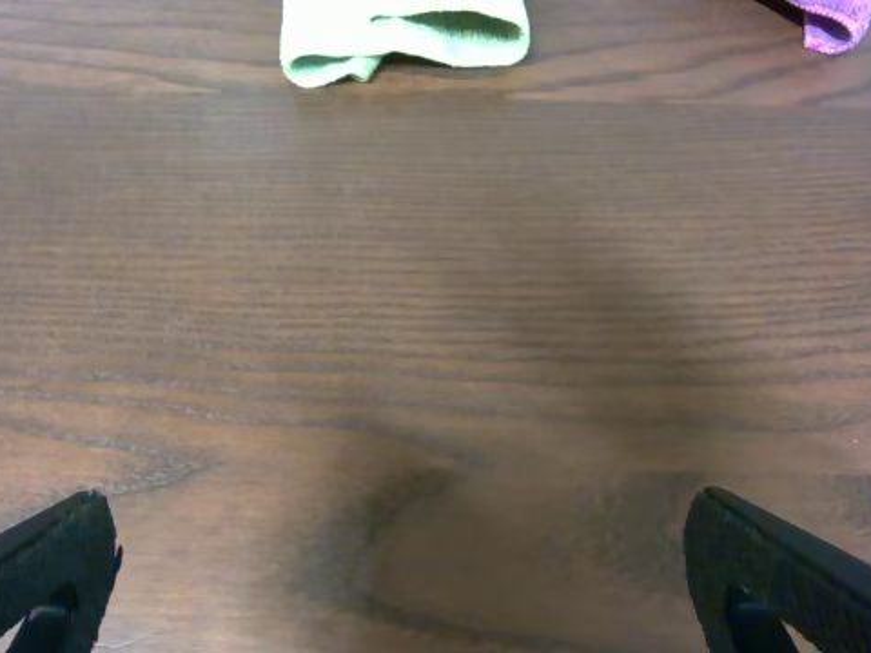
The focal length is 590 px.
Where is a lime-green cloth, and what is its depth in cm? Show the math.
Position in the image: (342, 33)
Endpoints: (282, 44), (528, 44)
Size in the image = 528 - 282 = 246 px
Real size: about 11.9 cm
Distance from the camera = focal length * real size / size in the image = 590 * 11.9 / 246 = 28.5 cm
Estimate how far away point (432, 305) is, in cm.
22.2
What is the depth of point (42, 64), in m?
0.29
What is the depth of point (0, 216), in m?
0.24
